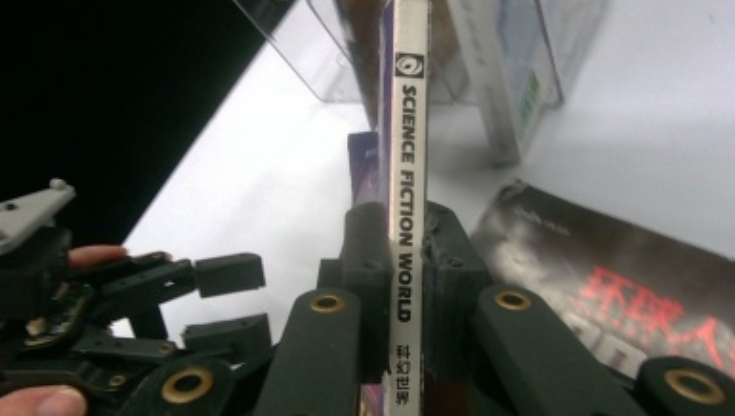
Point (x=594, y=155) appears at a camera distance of 244 mm.
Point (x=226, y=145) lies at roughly 480 mm from the camera.
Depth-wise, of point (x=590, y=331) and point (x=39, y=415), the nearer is point (x=39, y=415).
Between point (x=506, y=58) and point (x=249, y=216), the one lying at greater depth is point (x=249, y=216).
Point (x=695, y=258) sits 189 mm from the camera.
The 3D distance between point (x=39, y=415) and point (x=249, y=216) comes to 246 mm.
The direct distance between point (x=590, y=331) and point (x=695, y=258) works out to 56 mm.
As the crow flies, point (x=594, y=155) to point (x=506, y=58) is 85 mm.
